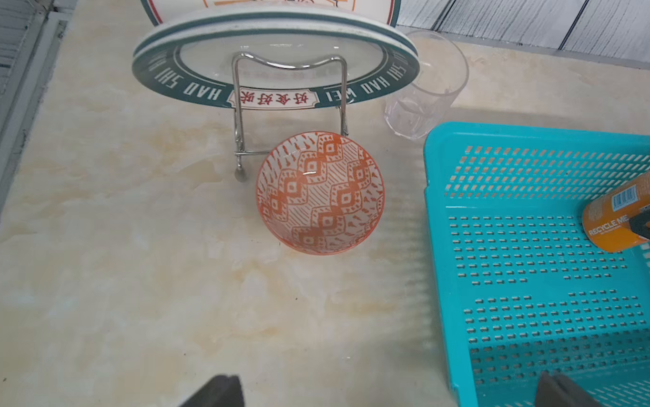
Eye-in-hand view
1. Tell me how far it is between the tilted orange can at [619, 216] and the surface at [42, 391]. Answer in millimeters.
Roughly 548mm.
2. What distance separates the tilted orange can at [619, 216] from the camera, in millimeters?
It's 302mm away.
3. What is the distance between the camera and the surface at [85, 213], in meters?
0.334m from the camera.
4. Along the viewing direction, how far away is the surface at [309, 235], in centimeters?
Around 32.3cm.
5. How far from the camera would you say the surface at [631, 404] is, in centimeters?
Maybe 24.6cm.
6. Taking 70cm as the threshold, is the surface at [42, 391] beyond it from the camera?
no
